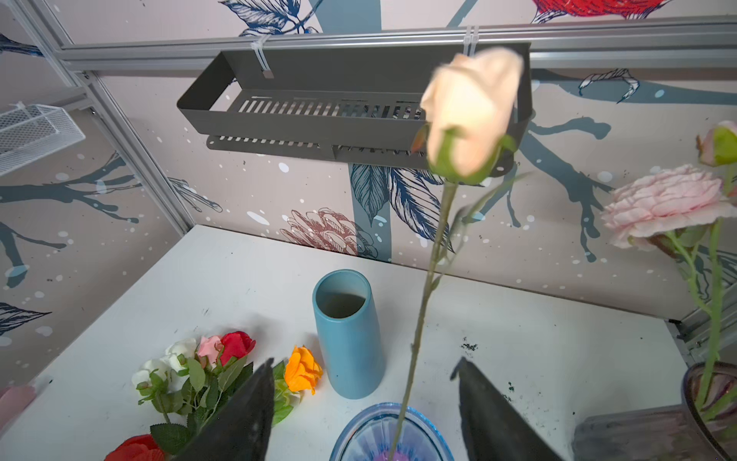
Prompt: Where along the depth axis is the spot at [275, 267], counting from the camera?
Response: 63.2 cm

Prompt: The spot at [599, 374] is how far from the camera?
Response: 42.0 cm

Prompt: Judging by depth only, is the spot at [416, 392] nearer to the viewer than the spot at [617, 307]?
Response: yes

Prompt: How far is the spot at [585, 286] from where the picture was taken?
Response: 50.5 cm

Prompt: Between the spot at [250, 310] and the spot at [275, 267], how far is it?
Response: 11.1 cm

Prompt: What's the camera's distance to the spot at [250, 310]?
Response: 55.4 cm

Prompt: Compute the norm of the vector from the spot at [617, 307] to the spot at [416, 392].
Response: 43.2 cm

